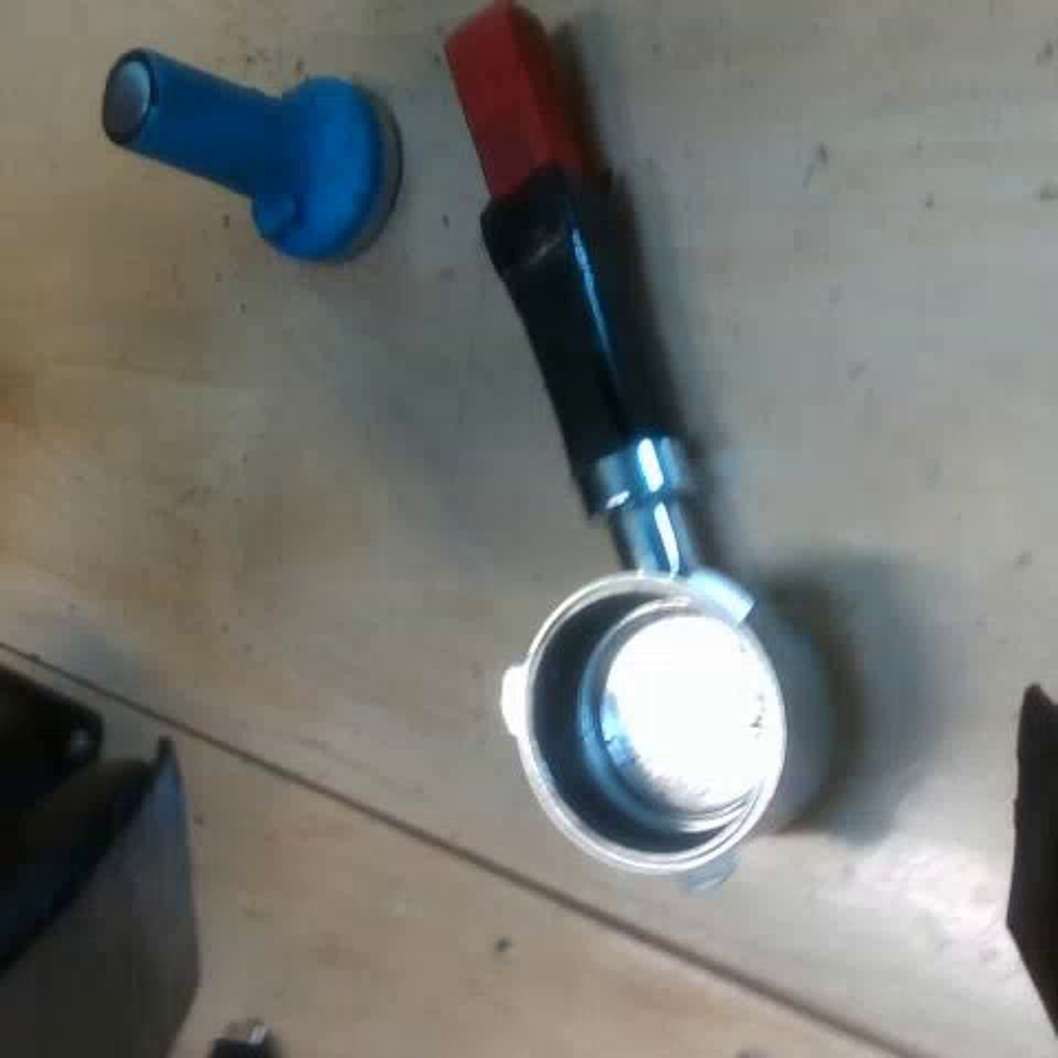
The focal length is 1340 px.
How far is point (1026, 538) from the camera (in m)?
0.260
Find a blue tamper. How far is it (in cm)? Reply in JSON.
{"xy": [289, 144], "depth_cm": 36.0}
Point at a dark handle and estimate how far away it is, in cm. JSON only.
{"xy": [587, 331], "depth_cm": 30.1}
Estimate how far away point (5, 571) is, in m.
0.485
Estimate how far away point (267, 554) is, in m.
0.398
